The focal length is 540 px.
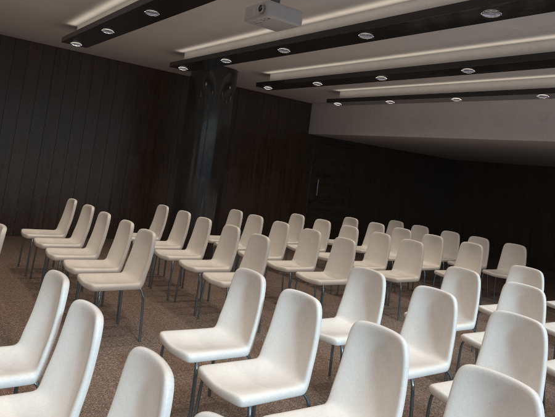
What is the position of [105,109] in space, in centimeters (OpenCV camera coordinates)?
(-305, -173, 939)

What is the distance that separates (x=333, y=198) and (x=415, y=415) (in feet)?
29.4

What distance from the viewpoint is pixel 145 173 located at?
32.9ft

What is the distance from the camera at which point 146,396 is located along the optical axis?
199 centimetres

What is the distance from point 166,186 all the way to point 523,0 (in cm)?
783

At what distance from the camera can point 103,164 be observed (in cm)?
954

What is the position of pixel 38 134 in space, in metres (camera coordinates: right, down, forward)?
(-3.94, -1.21, 8.83)

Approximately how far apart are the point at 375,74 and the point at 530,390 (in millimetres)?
5164

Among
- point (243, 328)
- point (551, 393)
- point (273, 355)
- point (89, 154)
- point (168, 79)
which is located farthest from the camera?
point (168, 79)

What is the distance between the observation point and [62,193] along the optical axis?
30.2 feet

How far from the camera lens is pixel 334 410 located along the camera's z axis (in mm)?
2798

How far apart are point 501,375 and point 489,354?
135 cm

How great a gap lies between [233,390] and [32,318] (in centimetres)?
117

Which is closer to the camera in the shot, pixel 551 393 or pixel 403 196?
pixel 551 393

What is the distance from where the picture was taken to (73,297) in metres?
5.87

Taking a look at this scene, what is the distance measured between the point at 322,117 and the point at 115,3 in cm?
674

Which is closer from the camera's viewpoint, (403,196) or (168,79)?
(168,79)

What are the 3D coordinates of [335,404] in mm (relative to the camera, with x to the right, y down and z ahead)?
(284, 938, 2827)

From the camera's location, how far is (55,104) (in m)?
8.89

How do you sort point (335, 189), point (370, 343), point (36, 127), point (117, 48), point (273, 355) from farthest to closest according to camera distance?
point (335, 189) → point (36, 127) → point (117, 48) → point (273, 355) → point (370, 343)

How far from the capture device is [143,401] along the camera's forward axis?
6.56 feet

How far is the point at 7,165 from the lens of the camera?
8635mm

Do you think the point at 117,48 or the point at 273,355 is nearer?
the point at 273,355
